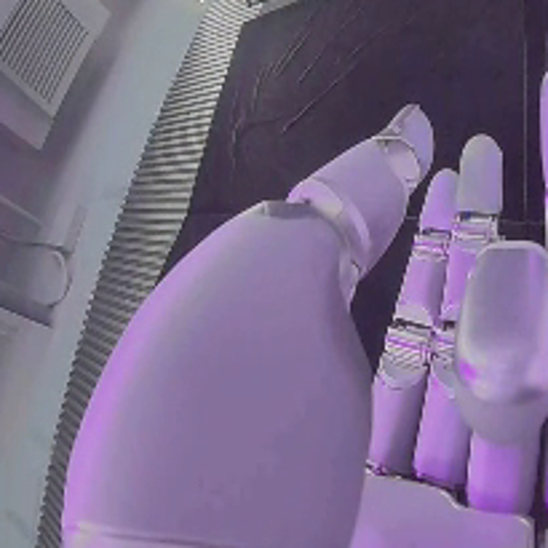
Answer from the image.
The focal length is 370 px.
distance from camera to the surface at (153,207) - 137.9 centimeters
distance camera to the surface at (54,407) - 132.3 centimeters
Distance (the surface at (458,54), the surface at (527,126)) - 29.6 centimeters
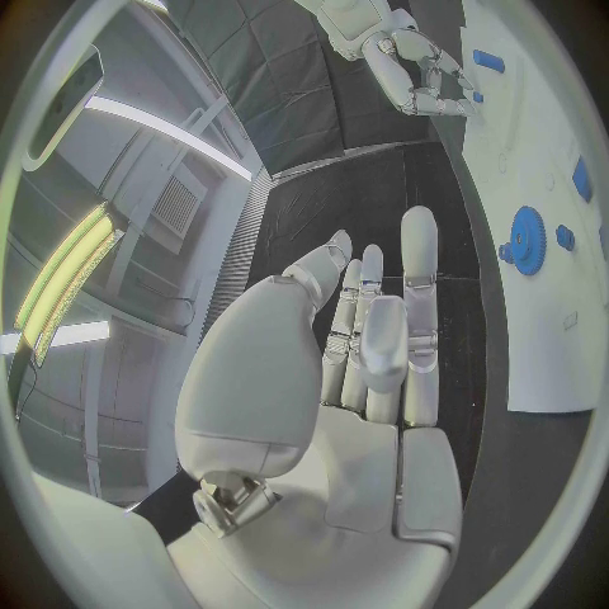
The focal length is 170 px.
distance from camera to the surface at (353,151) - 115.2 centimeters
distance camera to the surface at (222,184) - 211.0 centimeters
Distance (the surface at (183,335), the surface at (216,166)) - 181.9 centimeters
